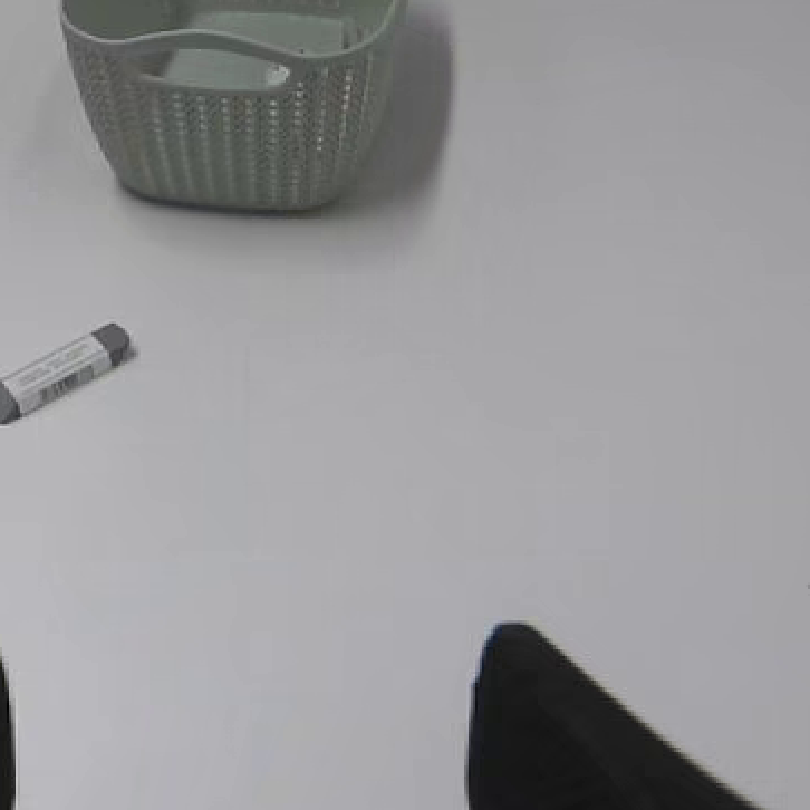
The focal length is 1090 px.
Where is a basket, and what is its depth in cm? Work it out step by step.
Pixel: (239, 101)
Opposite edges: (83, 101), (384, 101)
Size in the image = 384 - 83 = 301 px
Actual size ≈ 13.4 cm
Distance from the camera = focal length · actual size / size in the image = 1090 · 13.4 / 301 = 48.5 cm
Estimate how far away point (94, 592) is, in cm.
38.9
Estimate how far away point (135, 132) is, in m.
0.489
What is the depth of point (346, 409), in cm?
44.0
